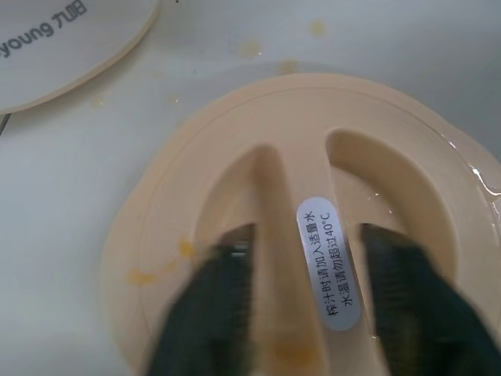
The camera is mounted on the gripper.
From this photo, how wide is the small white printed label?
1.2 cm
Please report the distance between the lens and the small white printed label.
9.6 cm
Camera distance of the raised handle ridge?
10.7 cm
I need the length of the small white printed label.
3.9 cm
